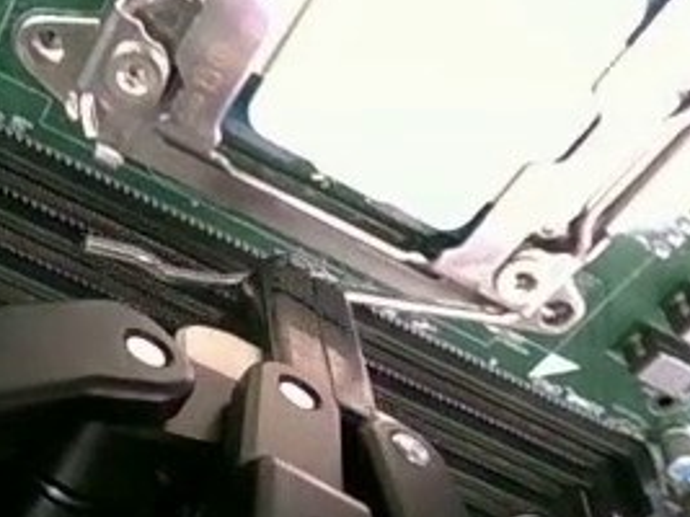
The camera's distance to the spot at pixel (264,288) comes out to 151 millimetres.
The distance of the spot at pixel (639,272) from the spot at pixel (264,288) is about 67 millimetres.
Taking depth into account, the spot at pixel (489,164) and the spot at pixel (585,277) are 34 millimetres apart.
